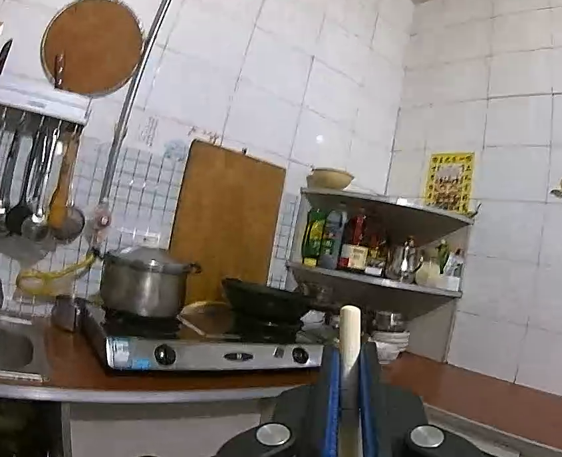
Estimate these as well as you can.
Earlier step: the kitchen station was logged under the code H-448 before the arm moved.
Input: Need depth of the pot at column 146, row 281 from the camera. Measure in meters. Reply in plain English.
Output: 1.00 metres or so.
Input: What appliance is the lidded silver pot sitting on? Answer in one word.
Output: Stove
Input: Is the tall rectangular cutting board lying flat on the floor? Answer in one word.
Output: No
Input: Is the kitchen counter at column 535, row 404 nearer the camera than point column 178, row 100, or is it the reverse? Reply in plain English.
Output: The closer one is the kitchen counter at column 535, row 404.
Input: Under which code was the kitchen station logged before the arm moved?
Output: H-448
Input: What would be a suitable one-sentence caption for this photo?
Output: A robot gripper faces a tiled kitchen with a gas stove, hanging utensils and corner shelves of bottles.
